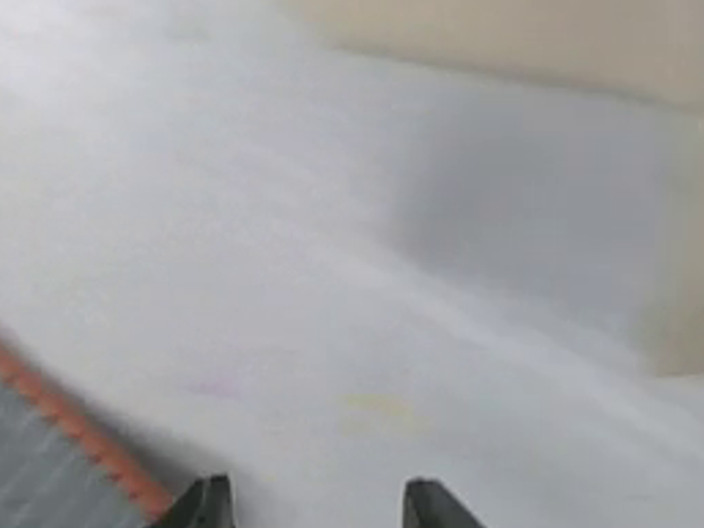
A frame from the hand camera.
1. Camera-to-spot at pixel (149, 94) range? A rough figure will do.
Estimated at 0.20 m.
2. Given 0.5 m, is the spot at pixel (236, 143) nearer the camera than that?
Yes
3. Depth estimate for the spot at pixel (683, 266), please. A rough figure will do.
Maybe 0.19 m.
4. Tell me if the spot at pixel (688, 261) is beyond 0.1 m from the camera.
Yes
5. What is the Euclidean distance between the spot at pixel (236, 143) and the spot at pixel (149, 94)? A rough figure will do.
Straight line: 0.02 m.
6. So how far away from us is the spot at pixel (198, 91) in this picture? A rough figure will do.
I'd estimate 0.20 m.
